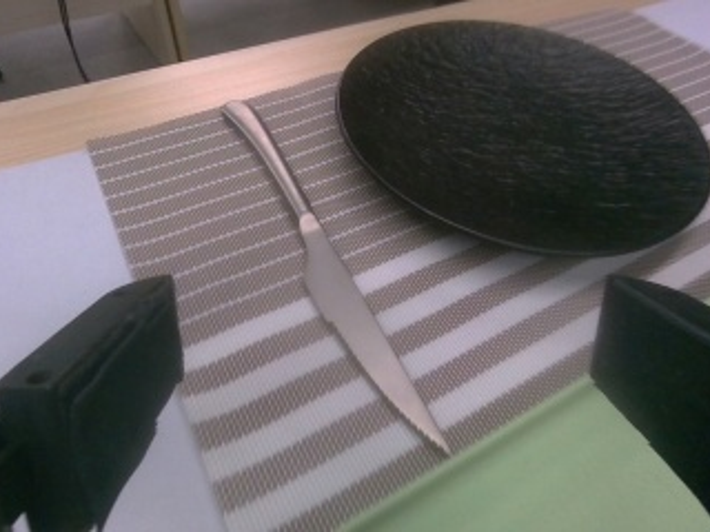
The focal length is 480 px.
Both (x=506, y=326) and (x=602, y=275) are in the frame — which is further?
(x=602, y=275)

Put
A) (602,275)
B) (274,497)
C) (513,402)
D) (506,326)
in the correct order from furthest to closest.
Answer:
(602,275), (506,326), (513,402), (274,497)

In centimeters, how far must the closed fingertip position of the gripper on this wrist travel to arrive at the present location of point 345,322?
9.7

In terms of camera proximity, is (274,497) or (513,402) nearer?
(274,497)

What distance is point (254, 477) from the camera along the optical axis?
17.0cm

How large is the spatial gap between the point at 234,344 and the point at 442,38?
24.6cm

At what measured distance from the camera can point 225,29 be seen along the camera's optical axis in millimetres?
1432

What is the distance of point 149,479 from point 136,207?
0.444 feet

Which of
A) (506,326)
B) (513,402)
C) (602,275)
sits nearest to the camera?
(513,402)

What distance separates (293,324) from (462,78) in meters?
0.201

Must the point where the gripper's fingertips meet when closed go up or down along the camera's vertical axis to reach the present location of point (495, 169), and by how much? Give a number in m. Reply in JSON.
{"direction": "up", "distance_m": 0.060}

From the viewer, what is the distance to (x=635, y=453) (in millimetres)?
184

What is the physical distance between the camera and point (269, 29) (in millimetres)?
1456

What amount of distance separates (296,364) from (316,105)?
0.175m

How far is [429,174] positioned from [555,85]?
12.9 centimetres

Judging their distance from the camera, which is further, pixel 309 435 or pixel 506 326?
pixel 506 326

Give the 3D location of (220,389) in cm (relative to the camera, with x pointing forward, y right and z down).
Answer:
(18.8, -5.3, 4.9)

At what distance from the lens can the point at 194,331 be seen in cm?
20.2

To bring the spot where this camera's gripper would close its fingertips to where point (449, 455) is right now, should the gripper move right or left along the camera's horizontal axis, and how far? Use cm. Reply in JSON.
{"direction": "right", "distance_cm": 2.9}

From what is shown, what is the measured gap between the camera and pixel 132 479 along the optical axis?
165 mm

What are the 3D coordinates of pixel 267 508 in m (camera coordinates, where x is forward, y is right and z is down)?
(0.164, -0.030, 0.084)

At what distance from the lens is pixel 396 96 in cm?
28.9

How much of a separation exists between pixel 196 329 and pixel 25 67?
1481 millimetres

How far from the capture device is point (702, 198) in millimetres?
245

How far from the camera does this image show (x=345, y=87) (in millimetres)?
275

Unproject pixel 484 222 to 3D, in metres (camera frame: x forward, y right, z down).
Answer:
(0.224, 0.060, -0.020)

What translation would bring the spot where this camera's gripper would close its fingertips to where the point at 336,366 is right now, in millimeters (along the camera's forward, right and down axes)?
(84, -14, 34)
